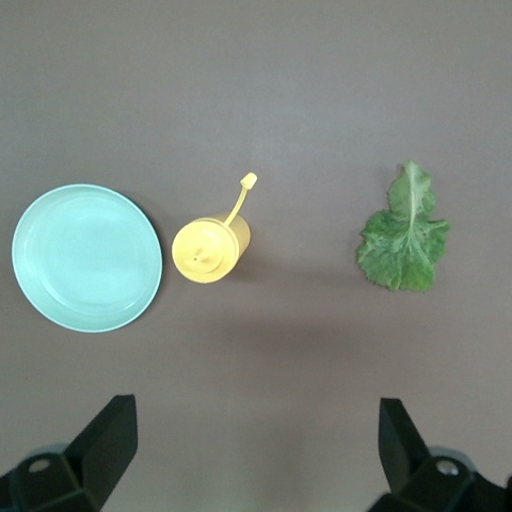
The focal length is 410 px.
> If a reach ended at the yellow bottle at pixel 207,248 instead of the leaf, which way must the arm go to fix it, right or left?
Right
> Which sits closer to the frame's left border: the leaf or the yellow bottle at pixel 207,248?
The yellow bottle
